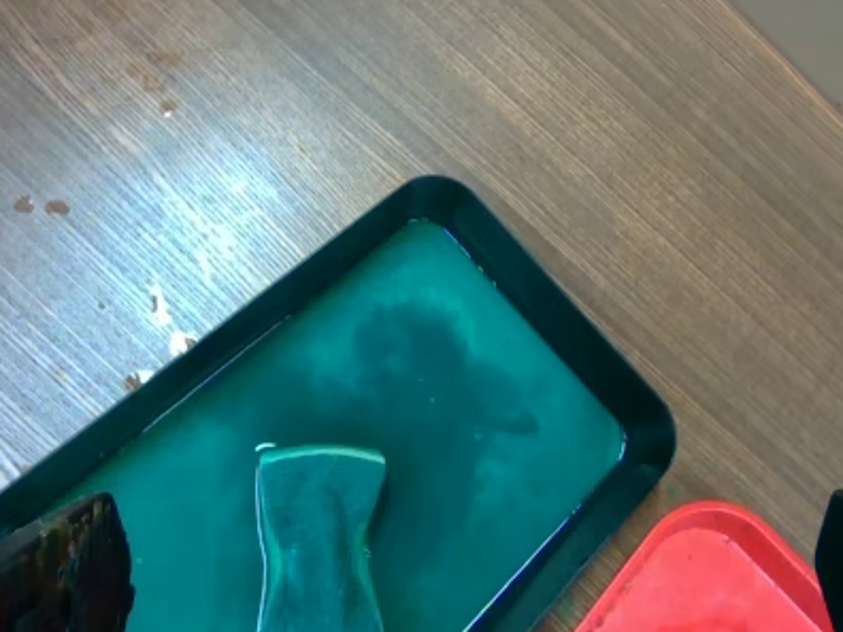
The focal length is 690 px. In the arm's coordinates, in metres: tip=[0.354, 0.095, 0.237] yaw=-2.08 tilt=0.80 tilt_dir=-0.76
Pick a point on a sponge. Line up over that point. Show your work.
Sponge: pixel (320, 628)
Where the gripper would land: (349, 517)
Offset right in the picture ≈ -0.008 m
Offset up in the picture ≈ -0.047 m
Picture right, in the arm's axes = (cos(yaw), sin(yaw)) = (cos(-2.08), sin(-2.08)) = (-0.487, -0.873)
Picture up, in the arm's axes = (-sin(yaw), cos(yaw)) = (0.873, -0.487)
Move = offset right · picture right + offset up · picture up = -0.008 · (-0.487, -0.873) + (-0.047) · (0.873, -0.487) = (-0.037, 0.030) m
Goal = tip + move = (0.354, 0.095) + (-0.037, 0.030) = (0.317, 0.125) m
Length of the move = √((-0.037)² + 0.030²) = 0.048 m
Lined up before moving (within 0.02 m)? 0.048 ≥ 0.02, so no
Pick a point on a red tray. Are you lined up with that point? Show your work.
Red tray: pixel (714, 603)
Where the gripper would land: (349, 517)
Offset right in the picture ≈ 0.189 m
Offset up in the picture ≈ -0.042 m
Picture right, in the arm's axes = (cos(yaw), sin(yaw)) = (cos(-2.08), sin(-2.08)) = (-0.487, -0.873)
Picture up, in the arm's axes = (-sin(yaw), cos(yaw)) = (0.873, -0.487)
Move = offset right · picture right + offset up · picture up = 0.189 · (-0.487, -0.873) + (-0.042) · (0.873, -0.487) = (-0.129, -0.145) m
Goal = tip + move = (0.354, 0.095) + (-0.129, -0.145) = (0.225, -0.050) m
Length of the move = √((-0.129)² + (-0.145)²) = 0.194 m
Lined up (within 0.02 m)? 0.194 ≥ 0.02, so no
